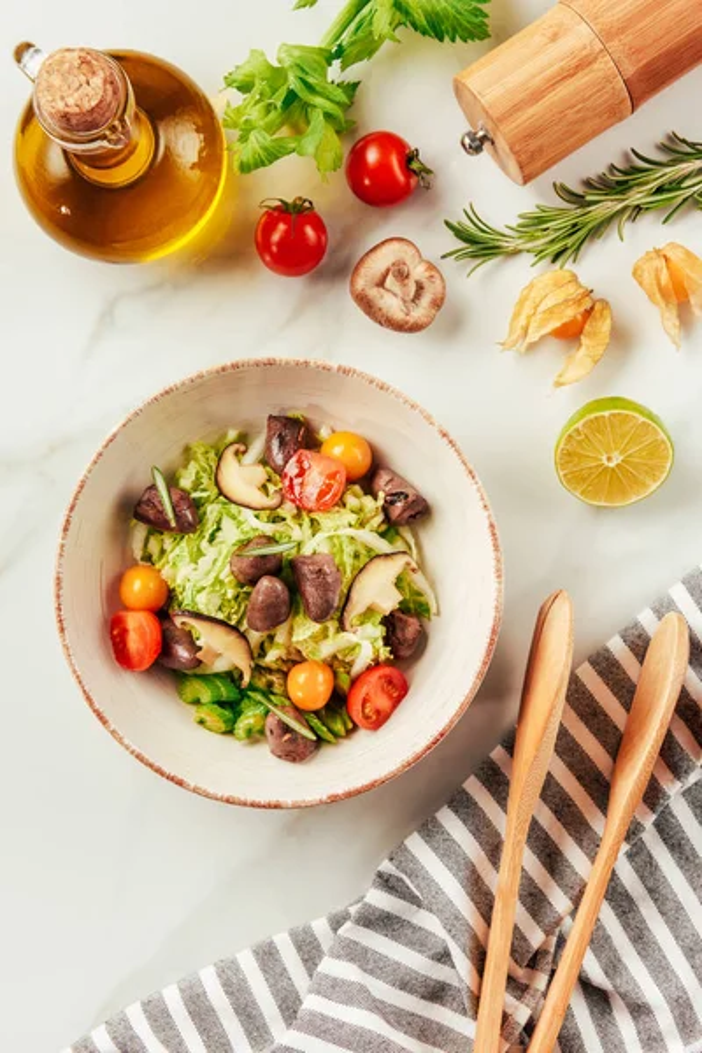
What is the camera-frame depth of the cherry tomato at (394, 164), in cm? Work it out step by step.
Opposite edges: (355, 197), (418, 150)
True size parallel to the image plane ≈ 3.8 cm
Size in pixels = √((418 - 355)² + (197 - 150)²) = 79 px
Focal length ≈ 1580 px
Depth = focal length × true size / size in pixels = 1580 × 3.8 / 79 = 76.0 cm
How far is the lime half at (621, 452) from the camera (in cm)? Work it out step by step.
Opposite edges: (554, 452), (673, 452)
True size parallel to the image plane ≈ 5.7 cm
Size in pixels = 673 - 554 = 119 px
Depth = focal length × true size / size in pixels = 1580 × 5.7 / 119 = 75.7 cm
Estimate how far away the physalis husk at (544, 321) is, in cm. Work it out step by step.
Opposite edges: (519, 295), (603, 355)
True size parallel to the image plane ≈ 5.1 cm
Size in pixels = √((603 - 519)² + (355 - 295)²) = 103 px
Depth = focal length × true size / size in pixels = 1580 × 5.1 / 103 = 78.2 cm
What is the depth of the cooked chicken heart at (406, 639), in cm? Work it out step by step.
Opposite edges: (399, 610), (399, 662)
True size parallel to the image plane ≈ 2.5 cm
Size in pixels = 662 - 610 = 52 px
Depth = focal length × true size / size in pixels = 1580 × 2.5 / 52 = 76.0 cm
